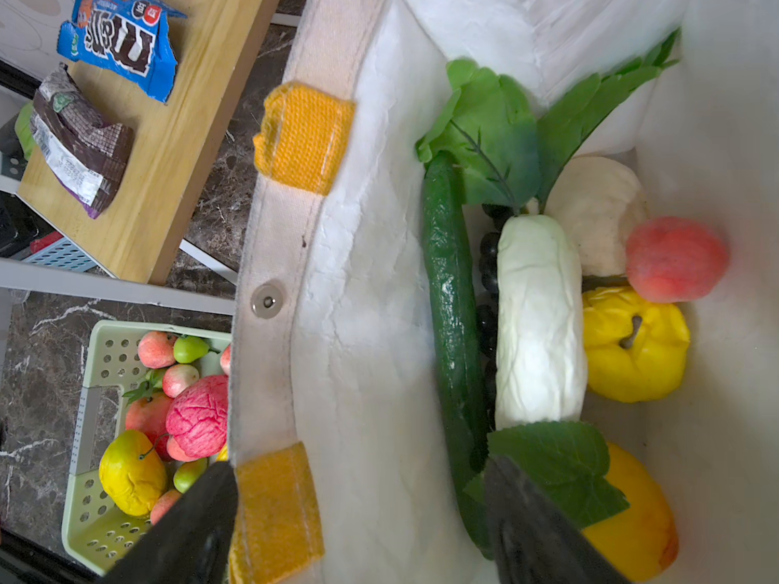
how much do we translate the arm in the plane at right angles to the fingers to target the grocery bag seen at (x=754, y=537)
16.6 centimeters to the right, 6.9 centimeters down
Which side of the fingers is the green basket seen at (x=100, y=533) on, and how far over?
26.0 centimeters to the left
is it lined up with the cucumber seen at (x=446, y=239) within 3 centimeters or not
No
